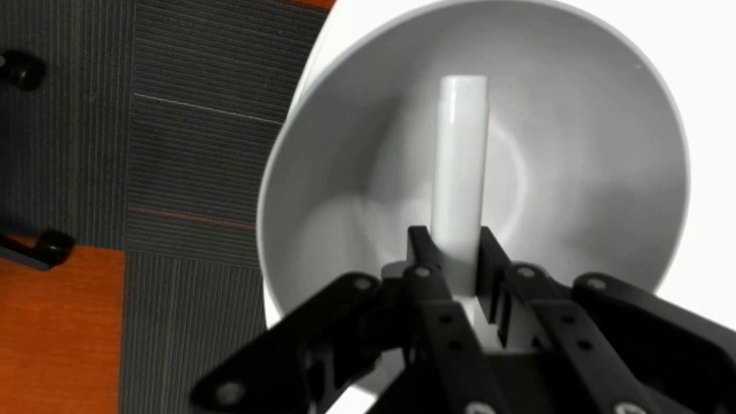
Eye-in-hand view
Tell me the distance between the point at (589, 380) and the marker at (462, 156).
Best guess: 8.5 cm.
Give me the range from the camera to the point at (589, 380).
It's roughly 7.6 cm from the lens.
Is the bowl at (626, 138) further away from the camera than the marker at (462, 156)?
Yep
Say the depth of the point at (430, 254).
Maybe 14.3 cm.
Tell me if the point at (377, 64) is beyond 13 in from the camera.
Nope
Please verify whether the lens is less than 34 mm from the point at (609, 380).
Nope
